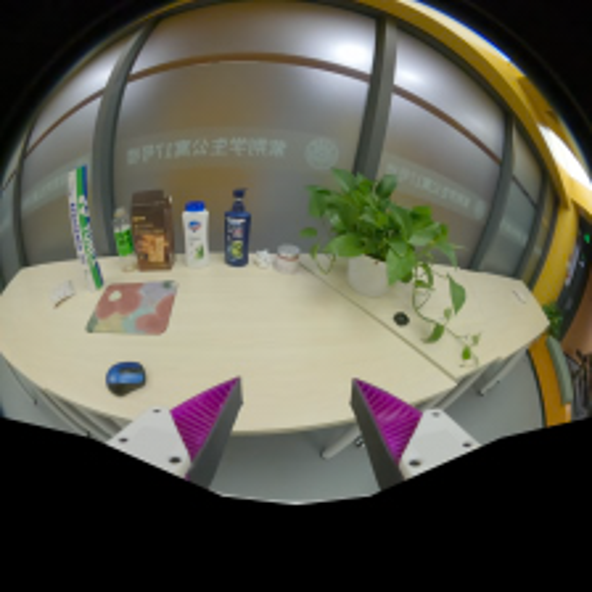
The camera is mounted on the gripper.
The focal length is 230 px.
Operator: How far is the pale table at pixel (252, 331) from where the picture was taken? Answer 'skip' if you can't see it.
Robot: Around 50.5 centimeters
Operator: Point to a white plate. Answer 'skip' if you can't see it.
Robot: skip
